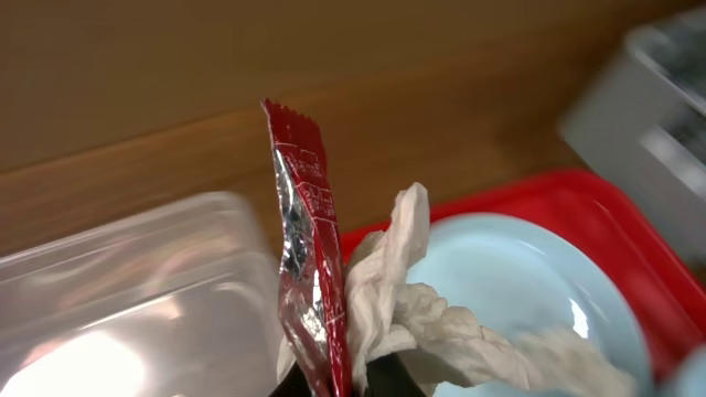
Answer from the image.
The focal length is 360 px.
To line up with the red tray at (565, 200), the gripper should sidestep right.
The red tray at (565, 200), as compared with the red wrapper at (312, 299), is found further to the right in the image.
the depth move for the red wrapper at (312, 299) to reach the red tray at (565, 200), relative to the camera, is farther
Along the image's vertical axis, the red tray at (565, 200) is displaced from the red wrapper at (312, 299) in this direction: up.
